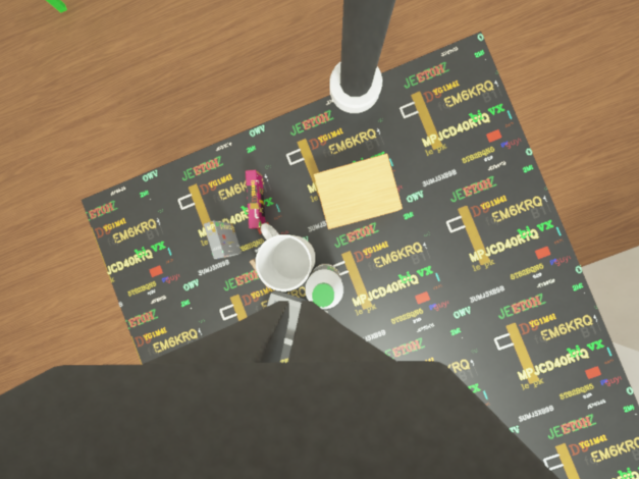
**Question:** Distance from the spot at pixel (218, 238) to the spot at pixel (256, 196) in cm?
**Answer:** 9.3 cm.

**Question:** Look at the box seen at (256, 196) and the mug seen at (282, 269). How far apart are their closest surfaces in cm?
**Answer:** 1.0 cm.

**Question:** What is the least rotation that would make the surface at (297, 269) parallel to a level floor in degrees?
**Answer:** 0°.

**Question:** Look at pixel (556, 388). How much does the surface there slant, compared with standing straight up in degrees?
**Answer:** 90°.

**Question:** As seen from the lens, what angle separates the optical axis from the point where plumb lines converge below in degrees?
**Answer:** 3°.

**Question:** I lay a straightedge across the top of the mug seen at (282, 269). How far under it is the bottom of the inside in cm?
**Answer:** 9.1 cm.

